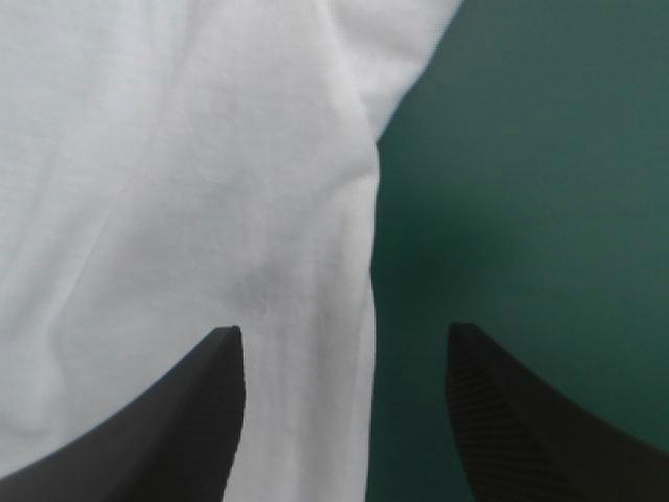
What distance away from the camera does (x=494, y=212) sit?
158mm

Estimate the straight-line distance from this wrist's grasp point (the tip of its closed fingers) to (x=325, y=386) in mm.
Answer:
52

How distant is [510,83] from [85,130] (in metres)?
0.128

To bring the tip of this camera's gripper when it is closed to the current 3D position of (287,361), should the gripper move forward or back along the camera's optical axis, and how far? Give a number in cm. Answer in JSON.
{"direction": "forward", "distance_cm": 4.7}

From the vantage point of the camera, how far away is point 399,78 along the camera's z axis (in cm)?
15.3

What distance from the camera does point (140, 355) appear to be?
0.165 metres

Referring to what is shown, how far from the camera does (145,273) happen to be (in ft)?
0.535

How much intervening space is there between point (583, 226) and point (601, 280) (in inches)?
0.71

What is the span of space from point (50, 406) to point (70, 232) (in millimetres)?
58

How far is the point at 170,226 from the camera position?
0.536 ft

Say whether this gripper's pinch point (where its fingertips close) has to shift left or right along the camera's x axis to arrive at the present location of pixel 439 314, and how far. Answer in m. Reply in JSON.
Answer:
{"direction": "right", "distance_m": 0.032}

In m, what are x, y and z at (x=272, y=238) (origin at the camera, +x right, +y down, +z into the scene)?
(-0.019, 0.004, 0.163)

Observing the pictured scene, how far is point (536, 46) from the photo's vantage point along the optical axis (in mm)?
149

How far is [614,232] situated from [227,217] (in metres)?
0.118

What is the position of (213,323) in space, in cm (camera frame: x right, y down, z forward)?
(-3.9, 3.2, 16.8)

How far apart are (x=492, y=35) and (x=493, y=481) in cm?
11.7

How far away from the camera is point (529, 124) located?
6.02 inches

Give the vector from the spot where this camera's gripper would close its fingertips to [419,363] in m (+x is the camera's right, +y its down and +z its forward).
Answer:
(0.026, 0.012, 0.045)

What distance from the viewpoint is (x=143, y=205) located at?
161 millimetres

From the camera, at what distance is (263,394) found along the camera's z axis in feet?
0.565

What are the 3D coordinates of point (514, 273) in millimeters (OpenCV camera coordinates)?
(56, 14, 160)

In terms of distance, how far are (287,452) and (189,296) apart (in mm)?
63
